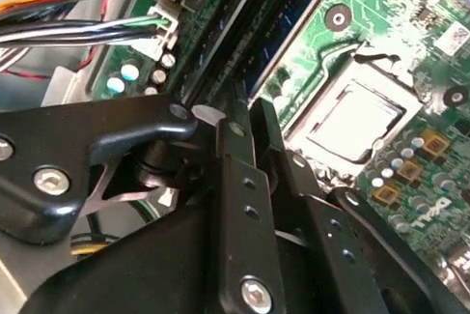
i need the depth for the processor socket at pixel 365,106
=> Measured from the camera, the processor socket at pixel 365,106 is 7.2 inches away.
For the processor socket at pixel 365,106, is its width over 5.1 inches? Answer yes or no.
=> no
